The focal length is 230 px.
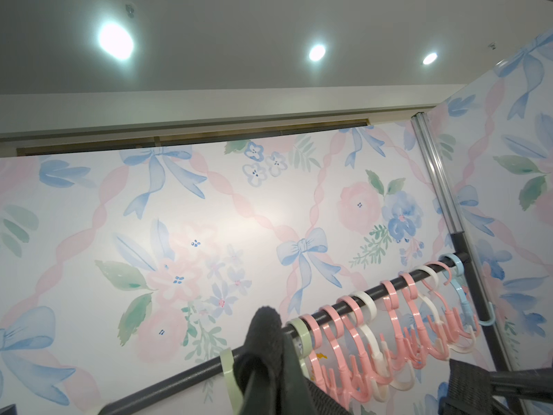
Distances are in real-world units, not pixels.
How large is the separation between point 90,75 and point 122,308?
1901 millimetres

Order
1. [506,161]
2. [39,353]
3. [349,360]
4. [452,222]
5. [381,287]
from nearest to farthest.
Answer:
[349,360] → [381,287] → [39,353] → [506,161] → [452,222]

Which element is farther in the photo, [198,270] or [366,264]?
[366,264]

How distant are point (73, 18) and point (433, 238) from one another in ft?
6.669

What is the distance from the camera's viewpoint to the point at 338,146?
0.677 m

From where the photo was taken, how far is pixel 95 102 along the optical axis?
5.751 feet

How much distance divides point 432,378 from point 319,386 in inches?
21.26

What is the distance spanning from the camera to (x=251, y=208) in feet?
1.798

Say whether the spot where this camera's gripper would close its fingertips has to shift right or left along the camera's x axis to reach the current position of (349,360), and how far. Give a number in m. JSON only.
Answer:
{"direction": "right", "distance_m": 0.098}

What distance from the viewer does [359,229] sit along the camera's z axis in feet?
2.095

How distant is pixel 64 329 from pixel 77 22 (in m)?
1.699

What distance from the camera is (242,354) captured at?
7.5 cm

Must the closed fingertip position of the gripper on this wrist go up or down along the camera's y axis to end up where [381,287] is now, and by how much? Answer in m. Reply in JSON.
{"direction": "down", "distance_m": 0.057}

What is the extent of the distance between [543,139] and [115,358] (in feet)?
3.247

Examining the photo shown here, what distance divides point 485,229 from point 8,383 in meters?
1.082

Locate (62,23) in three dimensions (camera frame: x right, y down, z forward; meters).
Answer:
(-1.200, -0.966, 1.321)

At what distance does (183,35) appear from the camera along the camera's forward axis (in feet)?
5.147

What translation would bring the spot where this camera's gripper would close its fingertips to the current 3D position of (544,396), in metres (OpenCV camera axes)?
(0.186, 0.071, 0.063)

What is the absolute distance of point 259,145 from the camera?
1.949 feet

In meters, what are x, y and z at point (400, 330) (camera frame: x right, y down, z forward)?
(0.180, 0.167, 0.333)

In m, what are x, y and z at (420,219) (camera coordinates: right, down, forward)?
(0.447, 0.036, 0.717)

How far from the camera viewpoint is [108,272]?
0.419 metres

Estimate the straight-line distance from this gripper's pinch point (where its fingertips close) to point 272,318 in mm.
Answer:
12

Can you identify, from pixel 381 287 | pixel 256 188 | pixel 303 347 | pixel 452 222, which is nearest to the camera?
pixel 303 347

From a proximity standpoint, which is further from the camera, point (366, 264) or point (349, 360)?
point (366, 264)

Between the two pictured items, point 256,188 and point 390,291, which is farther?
point 256,188

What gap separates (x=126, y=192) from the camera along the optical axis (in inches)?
18.12
